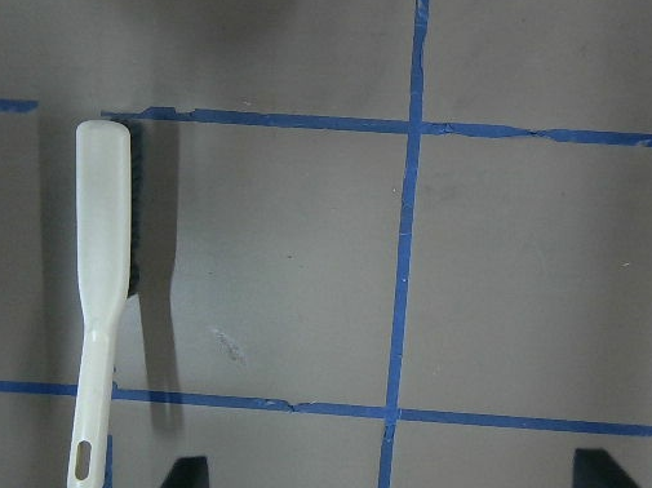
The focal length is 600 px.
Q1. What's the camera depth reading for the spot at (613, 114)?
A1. 46.1 cm

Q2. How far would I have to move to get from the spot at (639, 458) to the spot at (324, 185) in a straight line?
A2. 35.4 cm

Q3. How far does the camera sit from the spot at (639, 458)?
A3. 50.2 cm

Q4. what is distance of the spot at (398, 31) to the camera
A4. 46.2 cm

